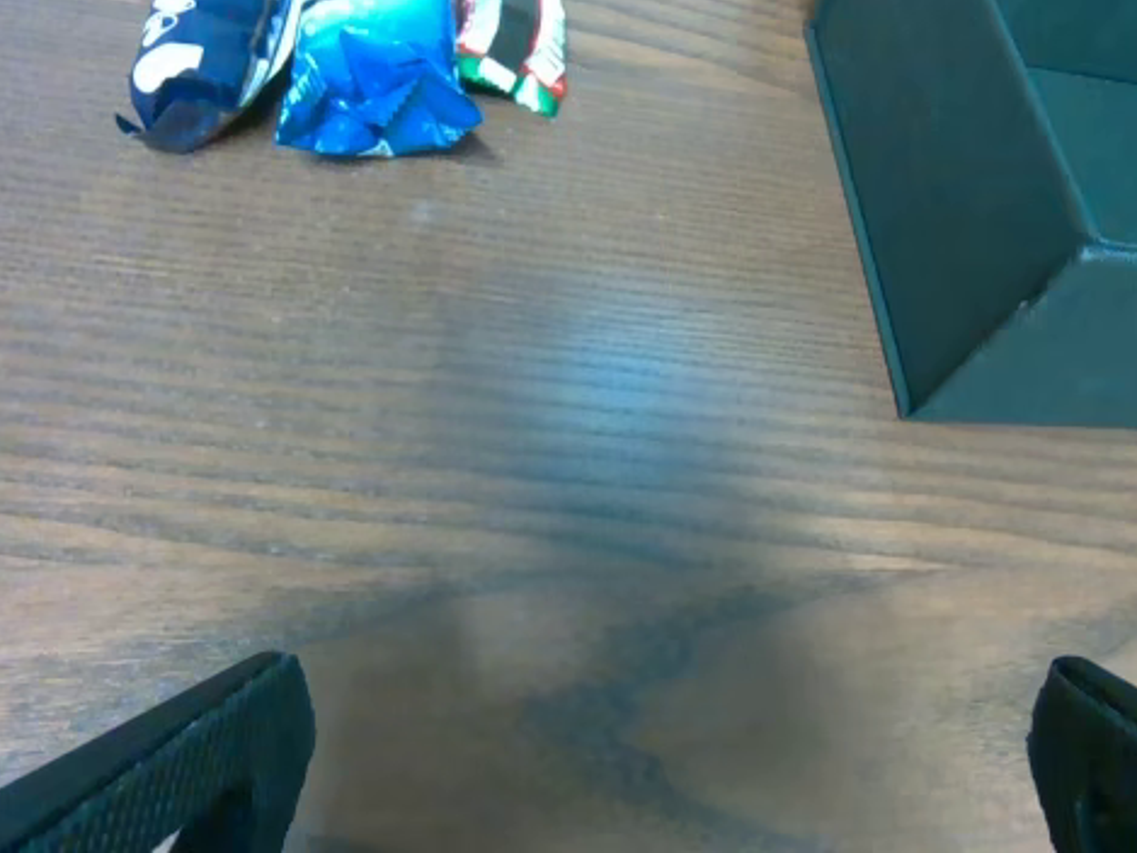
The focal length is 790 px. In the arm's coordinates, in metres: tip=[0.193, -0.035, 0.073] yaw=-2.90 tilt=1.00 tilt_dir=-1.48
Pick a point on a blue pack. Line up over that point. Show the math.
Blue pack: at (214, 49)
Where the gripper would land: (566, 772)
Error right in the picture: about -0.108 m
Error up in the picture: about 0.167 m
Picture right, in the arm's axes = (cos(yaw), sin(yaw)) = (cos(-2.90), sin(-2.90)) = (-0.971, -0.239)
Picture up, in the arm's axes = (-sin(yaw), cos(yaw)) = (0.239, -0.971)
Move = error right * picture right + error up * picture up = -0.108 * (-0.971, -0.239) + 0.167 * (0.239, -0.971) = (0.145, -0.136) m
Target = tip + move = (0.193, -0.035) + (0.145, -0.136) = (0.338, -0.171) m
Length of the move = sqrt(0.145^2 + (-0.136)^2) = 0.199 m
Lined up already (within 0.02 m)? 0.199 >= 0.02, so no
